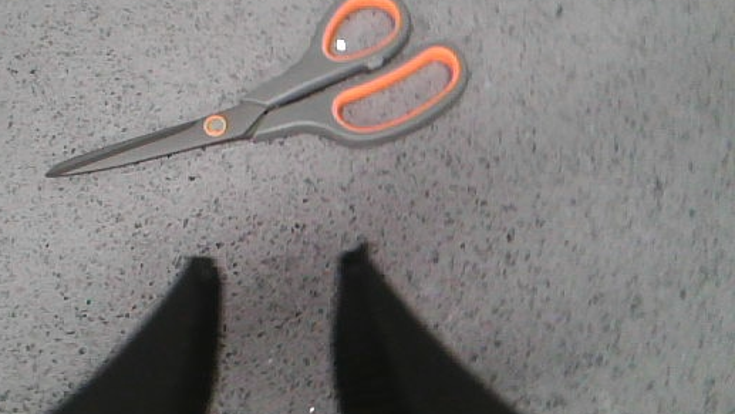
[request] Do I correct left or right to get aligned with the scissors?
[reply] right
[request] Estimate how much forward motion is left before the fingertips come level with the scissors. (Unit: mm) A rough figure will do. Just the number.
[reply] 213
